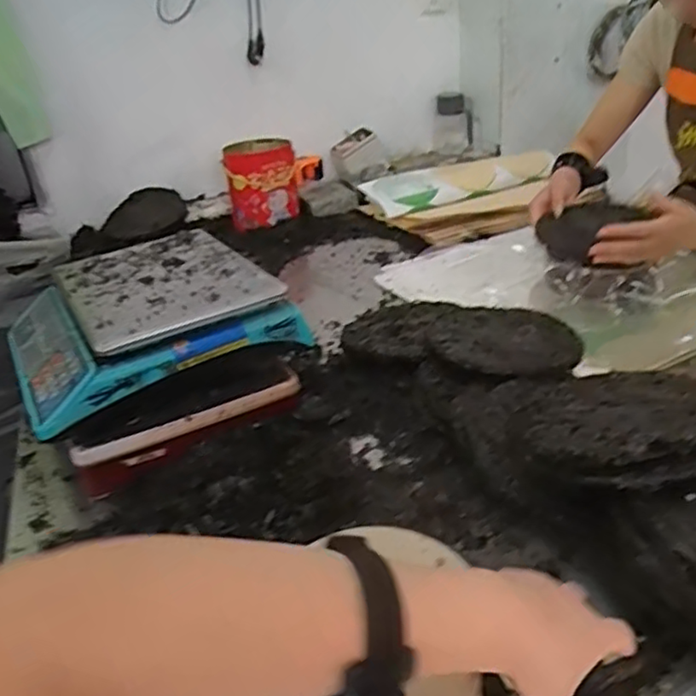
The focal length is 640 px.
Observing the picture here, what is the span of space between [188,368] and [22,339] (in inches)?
11.76

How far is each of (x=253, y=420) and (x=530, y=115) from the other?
4.484 feet

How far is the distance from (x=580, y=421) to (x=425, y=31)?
5.026 feet

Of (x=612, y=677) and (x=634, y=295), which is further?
(x=634, y=295)

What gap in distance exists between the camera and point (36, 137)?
1618 mm

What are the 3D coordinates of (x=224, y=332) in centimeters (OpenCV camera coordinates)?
(-14.7, -1.9, 76.7)

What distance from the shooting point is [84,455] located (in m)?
0.716

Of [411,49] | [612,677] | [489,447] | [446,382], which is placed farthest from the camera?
[411,49]

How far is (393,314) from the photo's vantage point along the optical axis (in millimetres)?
996

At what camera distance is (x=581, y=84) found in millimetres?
1739

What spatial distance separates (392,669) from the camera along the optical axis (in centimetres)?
28.6

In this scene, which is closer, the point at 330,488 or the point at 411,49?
the point at 330,488

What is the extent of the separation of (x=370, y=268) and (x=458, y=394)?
1.793ft

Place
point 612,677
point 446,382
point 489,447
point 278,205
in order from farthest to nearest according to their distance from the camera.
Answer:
point 278,205 > point 446,382 > point 489,447 > point 612,677

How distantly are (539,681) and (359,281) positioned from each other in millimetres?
934

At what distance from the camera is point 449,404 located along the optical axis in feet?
2.483

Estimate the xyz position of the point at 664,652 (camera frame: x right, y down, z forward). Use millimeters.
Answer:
(245, 235, 497)

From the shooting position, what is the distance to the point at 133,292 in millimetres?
833

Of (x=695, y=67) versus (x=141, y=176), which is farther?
(x=141, y=176)

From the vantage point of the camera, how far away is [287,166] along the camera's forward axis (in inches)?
57.04

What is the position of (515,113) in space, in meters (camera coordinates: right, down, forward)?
(0.456, -0.637, 1.750)

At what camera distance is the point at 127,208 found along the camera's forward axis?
5.057 ft

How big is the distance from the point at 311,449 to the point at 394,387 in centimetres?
15.6
